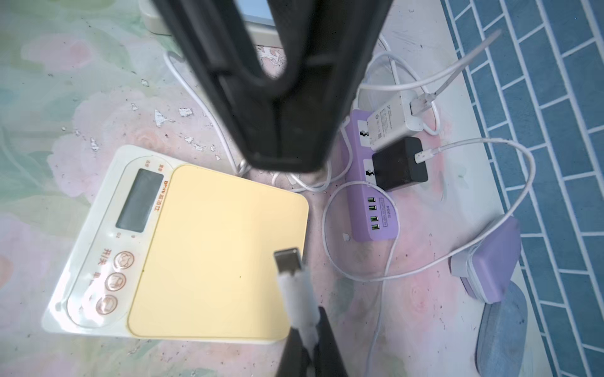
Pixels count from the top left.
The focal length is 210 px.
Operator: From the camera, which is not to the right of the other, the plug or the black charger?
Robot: the plug
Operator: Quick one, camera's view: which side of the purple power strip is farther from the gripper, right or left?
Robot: right
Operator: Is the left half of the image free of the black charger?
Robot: yes
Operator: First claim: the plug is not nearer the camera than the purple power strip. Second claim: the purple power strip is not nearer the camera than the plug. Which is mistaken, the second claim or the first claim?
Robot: the first claim
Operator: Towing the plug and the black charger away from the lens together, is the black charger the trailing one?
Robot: no
